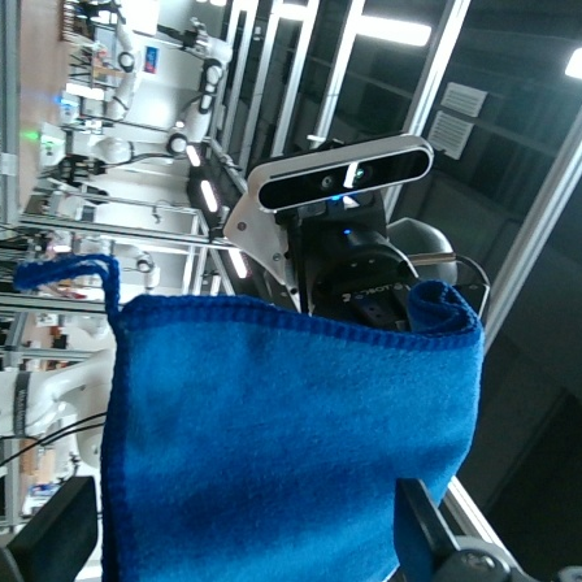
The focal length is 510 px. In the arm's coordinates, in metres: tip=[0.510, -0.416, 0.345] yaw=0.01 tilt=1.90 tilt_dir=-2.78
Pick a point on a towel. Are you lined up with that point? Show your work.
Towel: at (266, 425)
Where the gripper would land if lowered straight down: left of the picture
Gap right in the picture ~ 0.026 m
Gap up in the picture ~ -0.025 m
Picture right, in the arm's axes = (cos(yaw), sin(yaw)) = (cos(0.01), sin(0.01)) = (1.000, 0.010)
Picture up, in the arm's axes = (-sin(yaw), cos(yaw)) = (-0.010, 1.000)
Move = gap right * picture right + gap up * picture up = 0.026 * (1.000, 0.010) + (-0.025) * (-0.010, 1.000) = (0.026, -0.025) m
New position = tip + move = (0.510, -0.416) + (0.026, -0.025) = (0.536, -0.441) m
Length of the move = sqrt(0.026**2 + (-0.025)**2) = 0.036 m
Lined up (within 0.02 m)? 0.036 >= 0.02, so no
